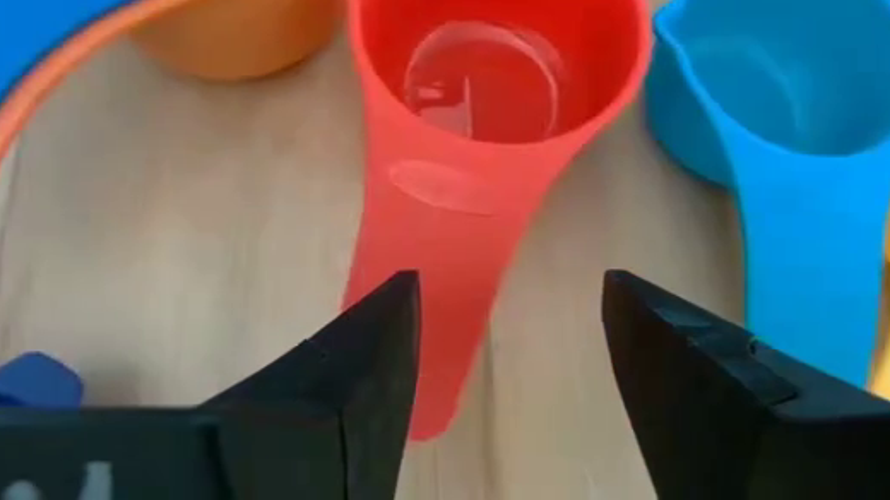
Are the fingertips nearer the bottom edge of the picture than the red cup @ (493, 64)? Yes
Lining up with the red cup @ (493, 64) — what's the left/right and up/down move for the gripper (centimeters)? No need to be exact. Left by 0 cm; up by 3 cm
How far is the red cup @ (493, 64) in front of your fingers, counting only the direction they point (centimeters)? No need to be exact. Approximately 9 cm
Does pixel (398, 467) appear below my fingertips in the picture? Yes
